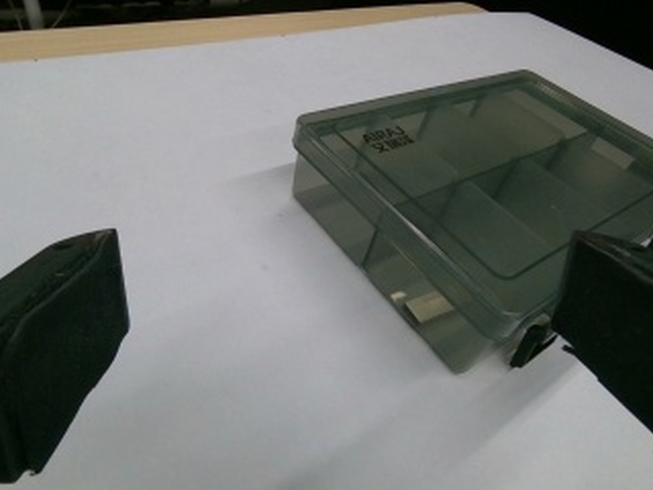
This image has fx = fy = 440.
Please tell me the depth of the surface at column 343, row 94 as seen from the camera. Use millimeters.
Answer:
Approximately 338 millimeters.
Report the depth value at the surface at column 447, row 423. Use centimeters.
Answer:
Approximately 16.9 centimeters.
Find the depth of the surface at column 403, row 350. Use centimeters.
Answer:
Approximately 18.9 centimeters.
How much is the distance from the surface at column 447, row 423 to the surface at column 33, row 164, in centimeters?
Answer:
Approximately 23.3 centimeters.
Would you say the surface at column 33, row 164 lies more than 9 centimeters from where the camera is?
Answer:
Yep.
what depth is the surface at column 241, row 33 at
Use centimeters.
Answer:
Approximately 43.3 centimeters.
